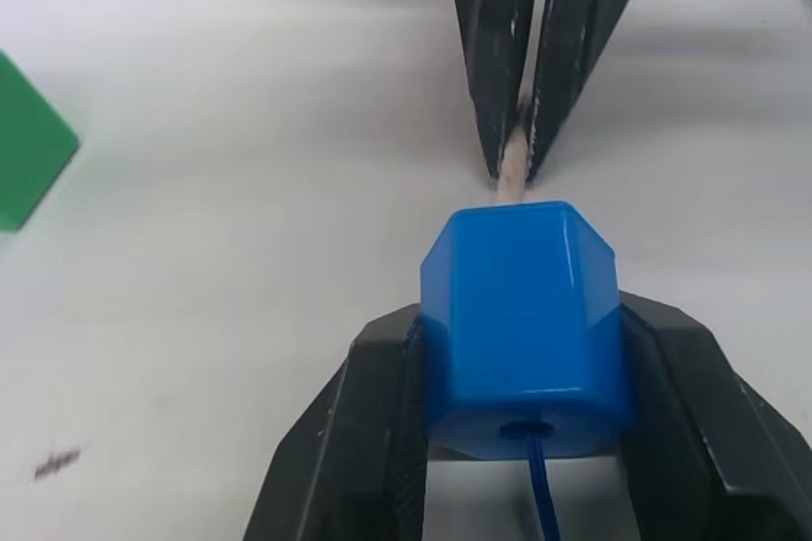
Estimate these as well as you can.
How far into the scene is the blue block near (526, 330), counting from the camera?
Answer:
76 mm
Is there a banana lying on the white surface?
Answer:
No, there isn't.
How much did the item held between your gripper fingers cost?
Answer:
I can't tell that from the photo.
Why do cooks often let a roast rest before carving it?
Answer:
Resting helps the meat hold on to its juices when it is cut.
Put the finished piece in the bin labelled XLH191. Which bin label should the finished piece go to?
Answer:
XLH191
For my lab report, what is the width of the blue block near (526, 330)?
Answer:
28 mm
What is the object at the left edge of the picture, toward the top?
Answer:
It is a green object with flat sides and a corner pointing right, only partly in view.
